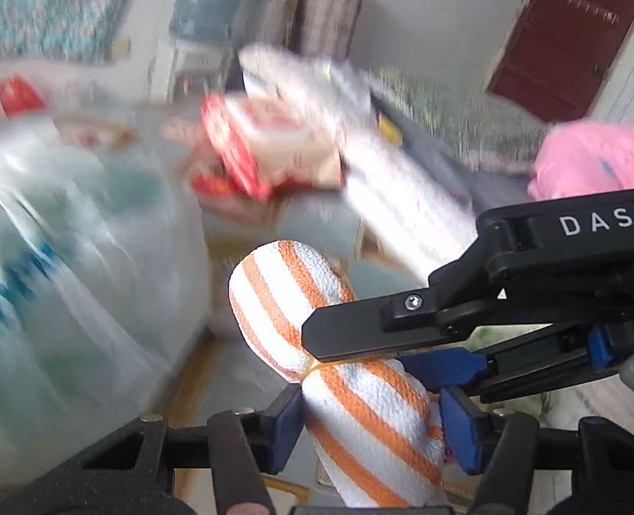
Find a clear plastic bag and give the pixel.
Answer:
(33, 294)

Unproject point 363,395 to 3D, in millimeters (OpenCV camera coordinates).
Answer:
(15, 46, 134)

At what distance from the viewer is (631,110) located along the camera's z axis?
5.791ft

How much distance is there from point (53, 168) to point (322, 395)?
0.566 feet

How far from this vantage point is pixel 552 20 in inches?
78.06

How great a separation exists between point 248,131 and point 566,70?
7.971ft

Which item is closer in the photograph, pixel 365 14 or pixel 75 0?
pixel 75 0

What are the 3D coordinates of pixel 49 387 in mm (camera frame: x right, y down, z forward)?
(-112, 49, 143)

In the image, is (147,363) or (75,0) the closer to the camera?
(147,363)

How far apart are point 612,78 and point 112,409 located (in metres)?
2.656

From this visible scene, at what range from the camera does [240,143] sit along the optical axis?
1.366ft

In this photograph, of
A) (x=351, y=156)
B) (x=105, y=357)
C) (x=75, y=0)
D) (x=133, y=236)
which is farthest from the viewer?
(x=75, y=0)

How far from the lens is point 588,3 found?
5.887 feet

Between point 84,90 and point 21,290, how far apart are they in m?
1.755

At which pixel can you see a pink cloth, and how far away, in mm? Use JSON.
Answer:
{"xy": [597, 154], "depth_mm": 541}

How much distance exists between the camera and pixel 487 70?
2.320 metres

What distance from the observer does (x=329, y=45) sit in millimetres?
1738

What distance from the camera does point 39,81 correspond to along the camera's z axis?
4.422ft

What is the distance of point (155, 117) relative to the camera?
0.505 m
